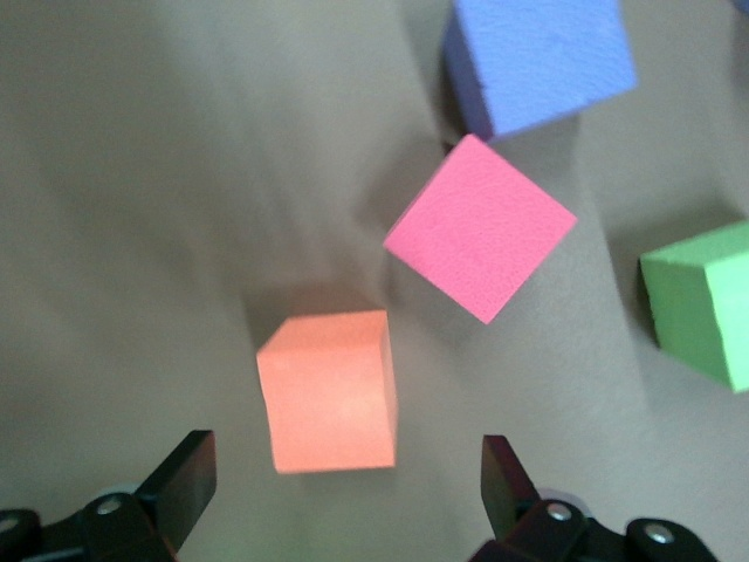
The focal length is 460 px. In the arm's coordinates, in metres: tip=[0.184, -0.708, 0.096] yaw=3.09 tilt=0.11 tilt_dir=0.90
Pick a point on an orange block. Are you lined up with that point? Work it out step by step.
Orange block: at (325, 365)
Spot straight below the gripper: (360, 412)
Gap right in the picture ≈ -0.014 m
Gap up in the picture ≈ 0.022 m
Picture right, in the arm's axes = (cos(yaw), sin(yaw)) = (cos(3.09), sin(3.09)) = (-0.999, 0.052)
Picture up, in the arm's axes = (-sin(yaw), cos(yaw)) = (-0.052, -0.999)
Move = gap right × picture right + gap up × picture up = -0.014 × (-0.999, 0.052) + 0.022 × (-0.052, -0.999) = (0.013, -0.023) m
Goal = tip + move = (0.184, -0.708) + (0.013, -0.023) = (0.197, -0.731) m
Distance to move = √(0.013² + (-0.023)²) = 0.026 m
Lined up (within 0.02 m)? 0.026 ≥ 0.02, so no
